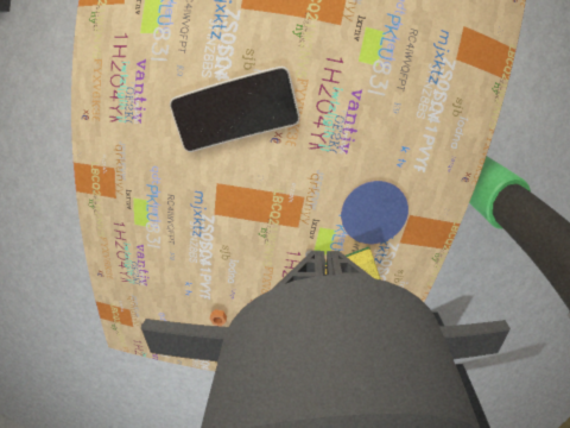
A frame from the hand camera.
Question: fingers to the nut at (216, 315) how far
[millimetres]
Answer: 430

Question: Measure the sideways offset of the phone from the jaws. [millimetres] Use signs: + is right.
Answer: -97

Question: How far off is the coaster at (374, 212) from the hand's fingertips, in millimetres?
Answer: 316

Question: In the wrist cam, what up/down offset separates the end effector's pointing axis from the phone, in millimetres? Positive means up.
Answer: 41

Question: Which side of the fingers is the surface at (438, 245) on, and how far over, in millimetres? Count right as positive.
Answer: 202

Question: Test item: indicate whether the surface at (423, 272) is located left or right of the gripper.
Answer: right

